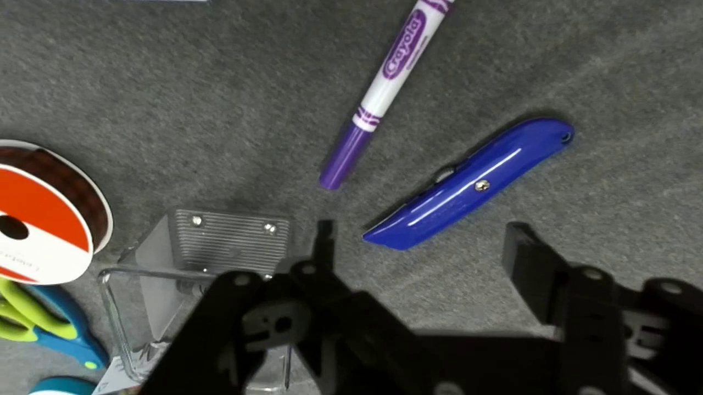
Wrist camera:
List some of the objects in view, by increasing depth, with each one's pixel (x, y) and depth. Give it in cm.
- purple marker: [426, 16], 19.9 cm
- blue utility knife: [457, 192], 25.0 cm
- ribbon spool: [54, 219], 25.3 cm
- green and blue scissors: [72, 336], 34.2 cm

